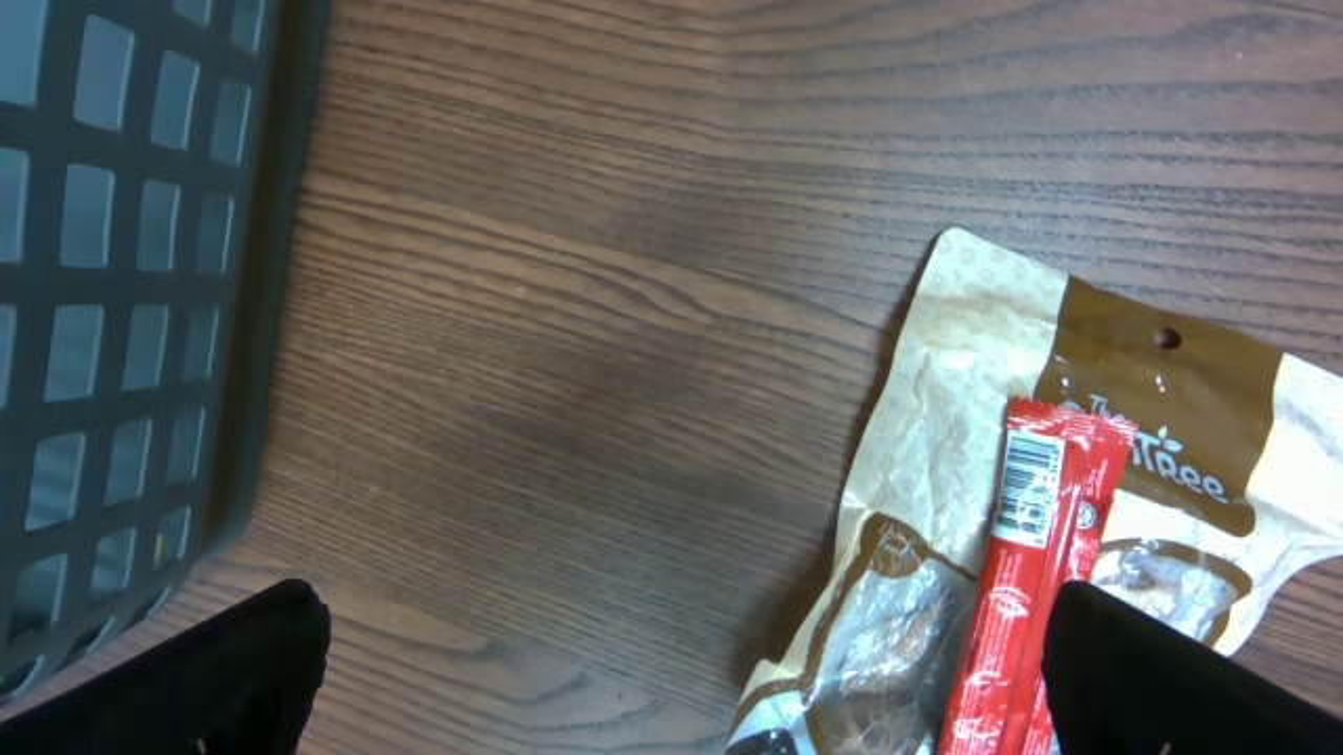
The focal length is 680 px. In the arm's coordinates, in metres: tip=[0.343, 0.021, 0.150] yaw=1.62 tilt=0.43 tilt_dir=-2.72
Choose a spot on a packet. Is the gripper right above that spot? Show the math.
Packet: at (1224, 514)
Spot straight below the gripper: (742, 448)
Offset right in the picture ≈ 0.148 m
Offset up in the picture ≈ -0.011 m
Picture right, in the arm's axes = (cos(yaw), sin(yaw)) = (cos(1.62), sin(1.62)) = (-0.049, 0.999)
Picture up, in the arm's axes = (-sin(yaw), cos(yaw)) = (-0.999, -0.049)
Move = offset right × picture right + offset up × picture up = 0.148 × (-0.049, 0.999) + (-0.011) × (-0.999, -0.049) = (0.004, 0.148) m
Goal = tip + move = (0.343, 0.021) + (0.004, 0.148) = (0.347, 0.169) m
Length of the move = √(0.004² + 0.148²) = 0.148 m
Lined up (within 0.02 m)? 0.148 ≥ 0.02, so no
